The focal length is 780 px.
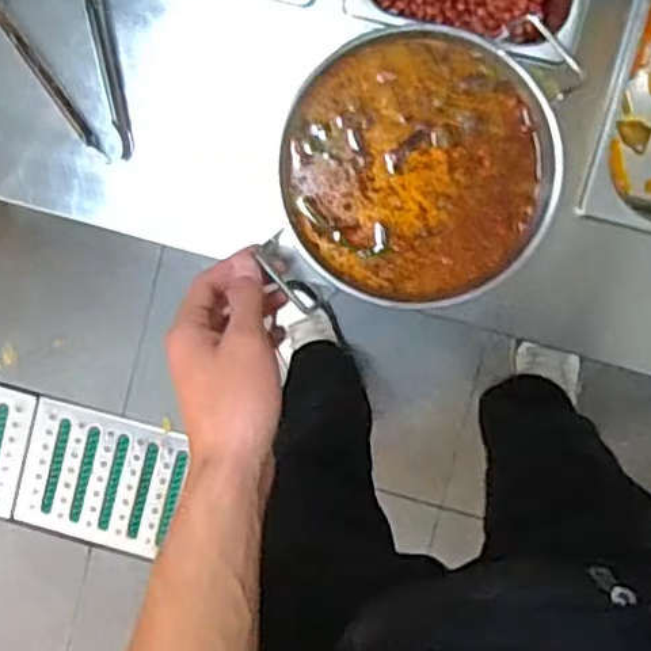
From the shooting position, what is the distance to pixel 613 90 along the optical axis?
22.83 inches

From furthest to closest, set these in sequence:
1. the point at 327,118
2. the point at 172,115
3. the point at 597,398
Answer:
1. the point at 597,398
2. the point at 172,115
3. the point at 327,118

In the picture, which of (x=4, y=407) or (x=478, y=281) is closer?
(x=478, y=281)

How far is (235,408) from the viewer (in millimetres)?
450

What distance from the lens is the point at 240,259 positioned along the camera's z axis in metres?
0.51

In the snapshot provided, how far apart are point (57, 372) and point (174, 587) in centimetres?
110.8

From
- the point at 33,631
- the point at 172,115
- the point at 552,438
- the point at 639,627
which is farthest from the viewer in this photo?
the point at 33,631

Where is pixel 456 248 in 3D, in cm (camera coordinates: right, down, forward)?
(9.0, -5.5, 55.1)

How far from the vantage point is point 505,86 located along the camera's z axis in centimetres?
52.4

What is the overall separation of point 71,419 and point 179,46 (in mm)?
1013

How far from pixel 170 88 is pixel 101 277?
843 millimetres

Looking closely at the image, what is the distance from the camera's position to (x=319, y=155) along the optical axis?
53.5 cm

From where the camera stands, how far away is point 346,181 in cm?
54.2

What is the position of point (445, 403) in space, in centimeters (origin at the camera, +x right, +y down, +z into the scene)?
(20.4, 12.8, 141.1)

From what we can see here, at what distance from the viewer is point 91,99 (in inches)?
23.56

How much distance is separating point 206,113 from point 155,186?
0.07 metres

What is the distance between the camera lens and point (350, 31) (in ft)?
1.86

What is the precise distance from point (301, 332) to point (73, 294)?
42.7cm

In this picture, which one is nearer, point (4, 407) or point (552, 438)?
point (552, 438)

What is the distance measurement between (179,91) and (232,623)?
381 millimetres

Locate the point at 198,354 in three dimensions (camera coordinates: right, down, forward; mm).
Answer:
(-76, 16, 467)

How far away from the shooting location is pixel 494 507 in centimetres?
92.4

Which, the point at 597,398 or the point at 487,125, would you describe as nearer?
the point at 487,125
